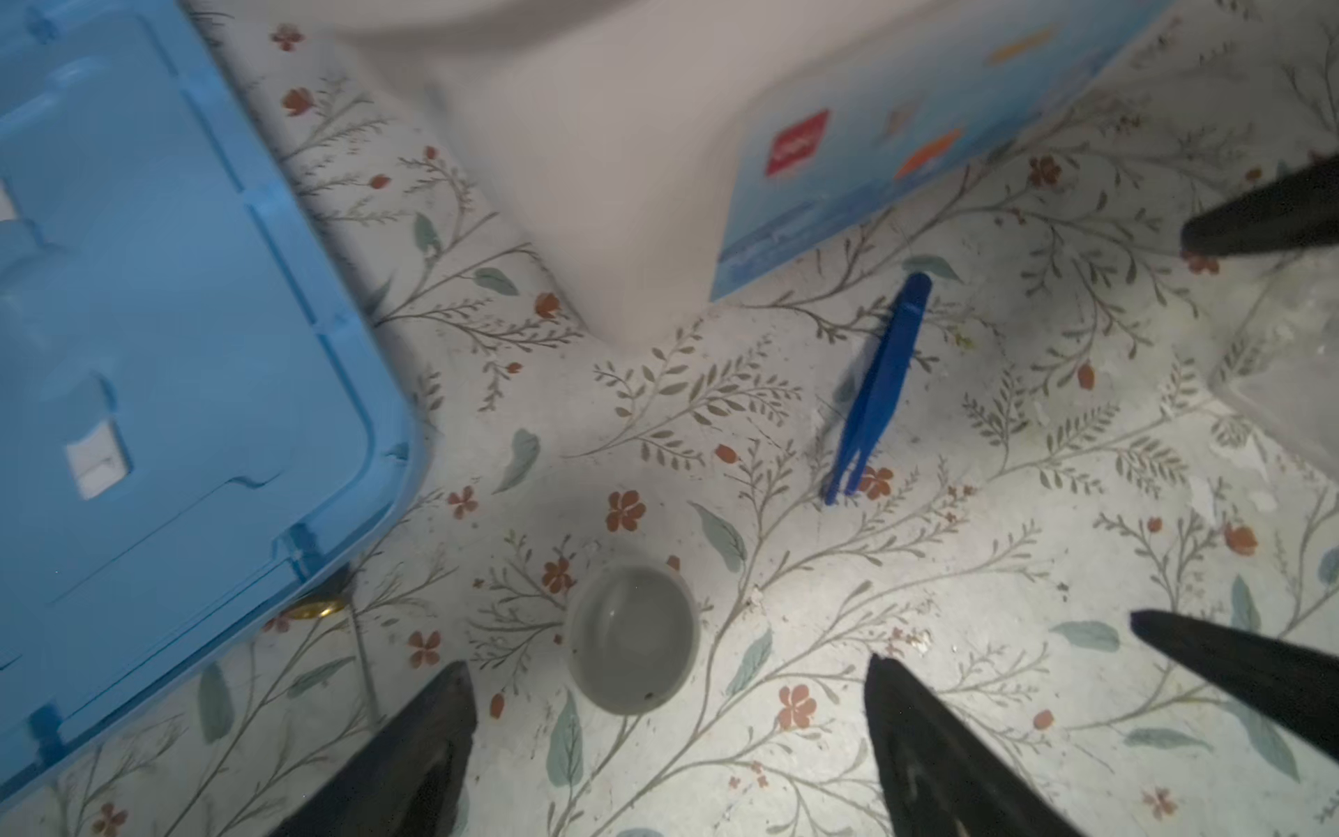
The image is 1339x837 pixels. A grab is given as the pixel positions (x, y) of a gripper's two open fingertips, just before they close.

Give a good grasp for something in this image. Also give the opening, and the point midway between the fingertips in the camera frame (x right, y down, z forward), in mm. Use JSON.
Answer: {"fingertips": [[552, 577], [717, 668]], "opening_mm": 70, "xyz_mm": [-14, 72, 178]}

